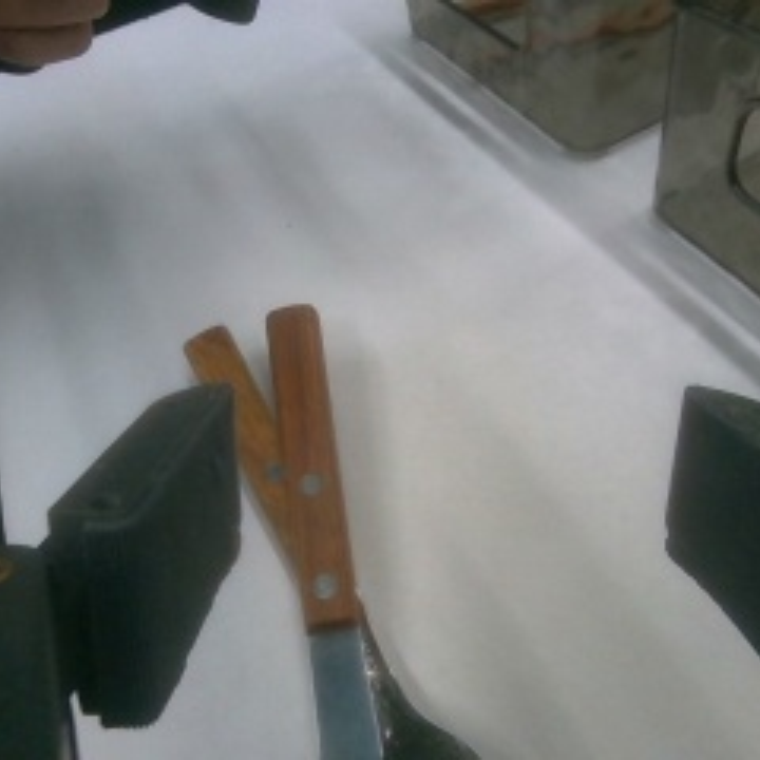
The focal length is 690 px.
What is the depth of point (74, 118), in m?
0.37
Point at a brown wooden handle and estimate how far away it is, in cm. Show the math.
Location: (305, 429)
Edge pixels: (286, 470), (336, 463)
Size in the image = √((336 - 286)² + (470 - 463)²) = 50 px
Real size ≈ 1.4 cm
Depth = focal length × real size / size in the image = 690 × 1.4 / 50 = 19.3 cm
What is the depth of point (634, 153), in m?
0.27
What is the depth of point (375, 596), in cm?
18.2
